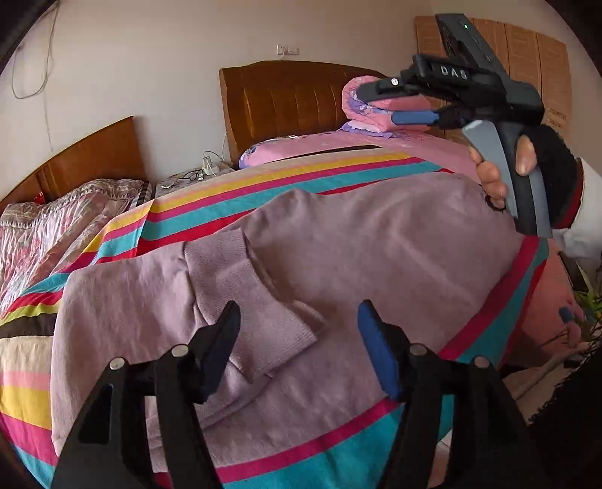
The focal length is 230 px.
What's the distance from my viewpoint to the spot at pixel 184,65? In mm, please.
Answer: 1017 mm
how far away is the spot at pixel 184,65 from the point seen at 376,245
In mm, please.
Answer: 1649 mm
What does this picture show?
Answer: A wide-angle view of a bedroom shows a mauve garment lying on a striped cloth, with black gripper jaws in the foreground and a hand holding another gripper device at the right.
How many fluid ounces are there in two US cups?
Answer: 16 fluid ounces
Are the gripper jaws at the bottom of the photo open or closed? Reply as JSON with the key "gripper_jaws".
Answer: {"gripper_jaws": "open"}
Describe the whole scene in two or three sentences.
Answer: A mauve piece of clothing is spread over a brightly striped cloth, with part of it folded over. Behind it are wooden headboards, pink and patterned bedding, and a plain pale wall with a socket. A person's hand at the right holds a black and grey gripper device, and two dark gripper jaws reach in from the bottom edge.
